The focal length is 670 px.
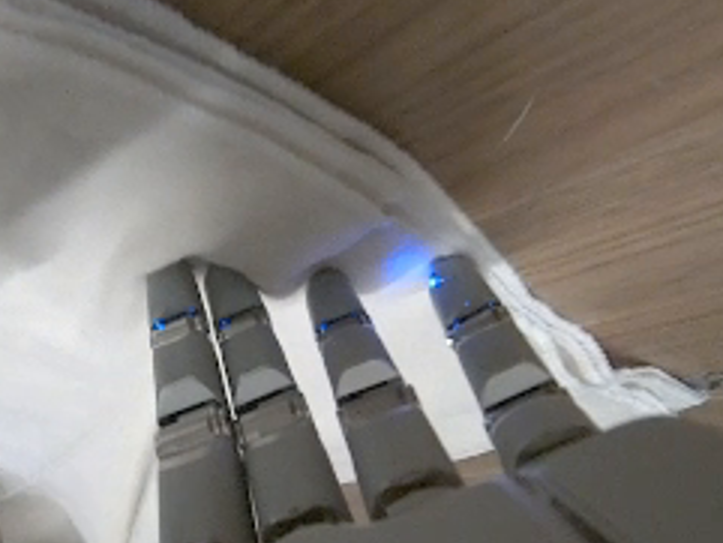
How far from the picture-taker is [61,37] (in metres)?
0.113

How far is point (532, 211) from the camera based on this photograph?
0.185 m

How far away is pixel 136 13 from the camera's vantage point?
0.118 metres

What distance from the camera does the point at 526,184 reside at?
0.580 ft

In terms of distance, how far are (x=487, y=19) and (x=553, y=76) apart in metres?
0.021

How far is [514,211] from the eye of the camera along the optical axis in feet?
0.603

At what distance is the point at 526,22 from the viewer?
13.6 centimetres

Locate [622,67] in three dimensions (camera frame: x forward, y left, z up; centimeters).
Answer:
(14.9, -4.6, 3.4)

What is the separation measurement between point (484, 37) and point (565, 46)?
0.015 meters

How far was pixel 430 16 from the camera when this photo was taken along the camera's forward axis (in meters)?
0.132

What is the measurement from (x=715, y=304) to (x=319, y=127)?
153mm

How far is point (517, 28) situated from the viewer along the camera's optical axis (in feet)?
0.450

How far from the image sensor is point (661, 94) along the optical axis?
15.7cm

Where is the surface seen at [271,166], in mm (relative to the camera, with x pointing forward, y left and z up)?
(144, 20, 20)

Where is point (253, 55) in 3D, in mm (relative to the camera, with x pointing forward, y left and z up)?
(132, 22, 38)

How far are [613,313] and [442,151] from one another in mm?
104

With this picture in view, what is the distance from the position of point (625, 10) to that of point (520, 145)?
0.033 meters

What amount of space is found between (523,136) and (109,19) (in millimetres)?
90
